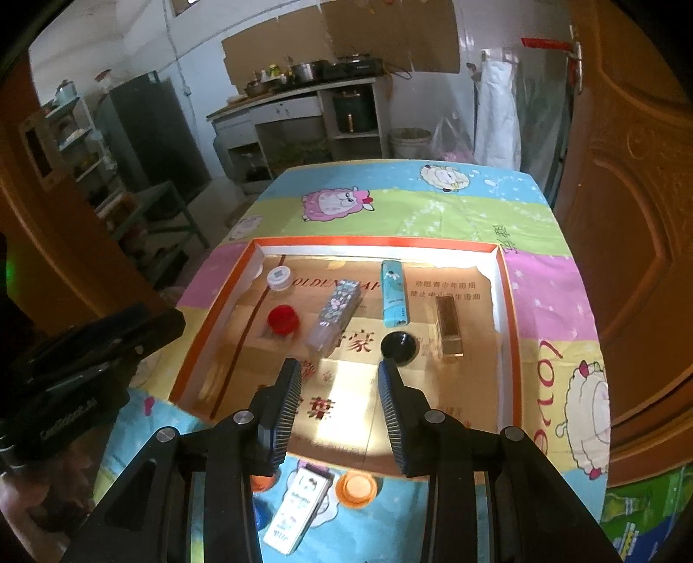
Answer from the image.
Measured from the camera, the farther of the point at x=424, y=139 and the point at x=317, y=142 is the point at x=317, y=142.
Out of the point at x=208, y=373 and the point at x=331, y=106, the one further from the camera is the point at x=331, y=106.
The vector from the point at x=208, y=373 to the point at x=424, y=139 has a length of one hundred sixty-nine centimetres.
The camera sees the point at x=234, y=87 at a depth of one hundred sixty-three centimetres.
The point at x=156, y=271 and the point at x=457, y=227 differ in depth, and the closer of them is the point at x=457, y=227.
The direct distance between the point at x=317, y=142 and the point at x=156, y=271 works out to one hundred thirty-seven centimetres.
